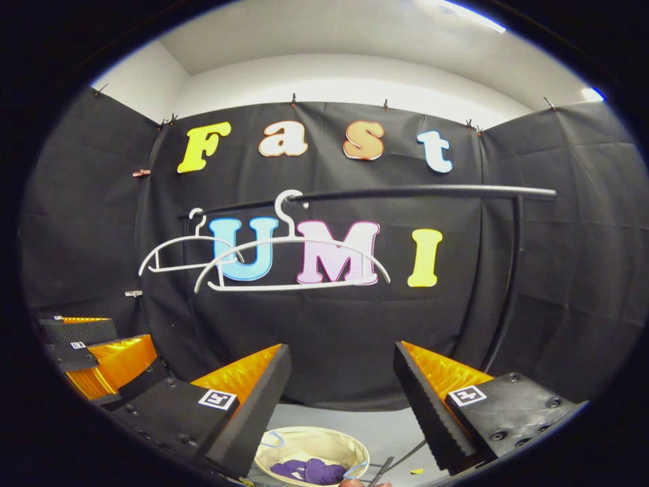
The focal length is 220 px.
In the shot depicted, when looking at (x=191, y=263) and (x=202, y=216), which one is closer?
(x=202, y=216)

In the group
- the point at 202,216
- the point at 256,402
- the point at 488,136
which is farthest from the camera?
the point at 488,136

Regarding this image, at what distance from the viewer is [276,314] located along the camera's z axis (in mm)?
878

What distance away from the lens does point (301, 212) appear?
0.880m

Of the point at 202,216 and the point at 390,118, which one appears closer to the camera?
the point at 202,216

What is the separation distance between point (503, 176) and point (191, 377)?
2.198 m

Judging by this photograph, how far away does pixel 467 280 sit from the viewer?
2.885ft

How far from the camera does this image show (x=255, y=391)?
78 millimetres

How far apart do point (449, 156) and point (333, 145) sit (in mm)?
610

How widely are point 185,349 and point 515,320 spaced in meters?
1.664

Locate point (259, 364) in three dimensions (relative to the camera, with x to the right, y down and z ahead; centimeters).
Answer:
(-4.3, 8.6, 11.2)

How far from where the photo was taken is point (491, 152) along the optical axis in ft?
2.808

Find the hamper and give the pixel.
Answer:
(317, 443)

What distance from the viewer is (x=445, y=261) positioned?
2.878 ft

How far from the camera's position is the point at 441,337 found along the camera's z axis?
2.888 ft

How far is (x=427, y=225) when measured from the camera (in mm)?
883

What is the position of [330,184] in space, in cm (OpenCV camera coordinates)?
(2.2, -28.7, 89.3)

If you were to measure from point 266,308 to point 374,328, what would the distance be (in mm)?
487
